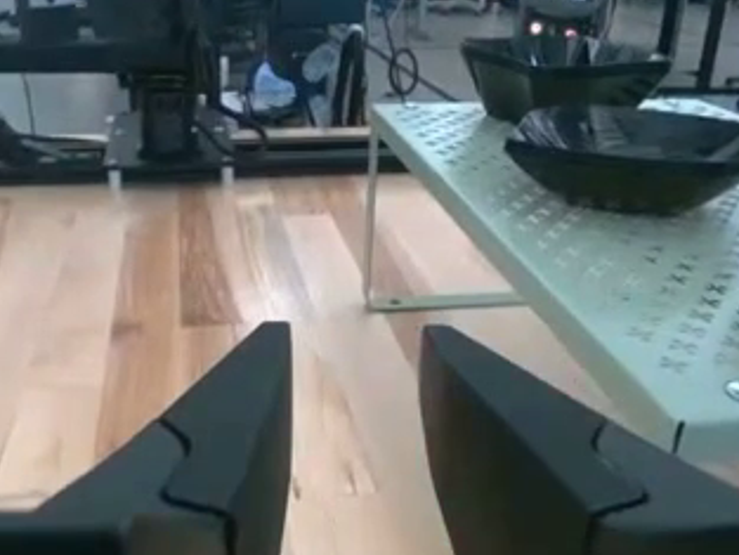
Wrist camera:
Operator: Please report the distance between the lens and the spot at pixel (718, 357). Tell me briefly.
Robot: About 0.211 m.
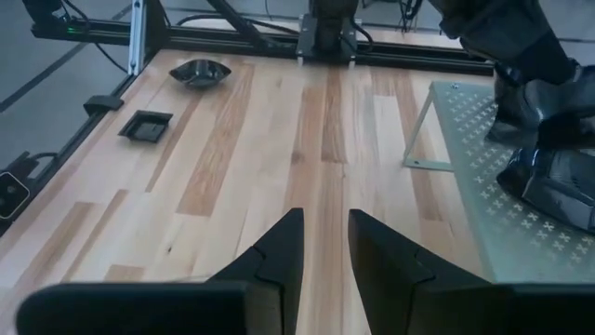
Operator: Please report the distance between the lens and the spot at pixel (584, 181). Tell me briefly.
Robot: About 0.223 m.
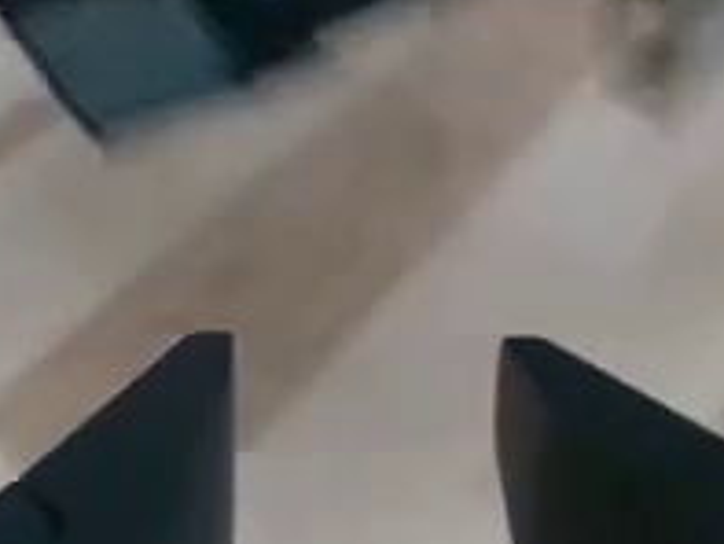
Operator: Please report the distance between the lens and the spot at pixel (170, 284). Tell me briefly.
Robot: About 0.284 m.
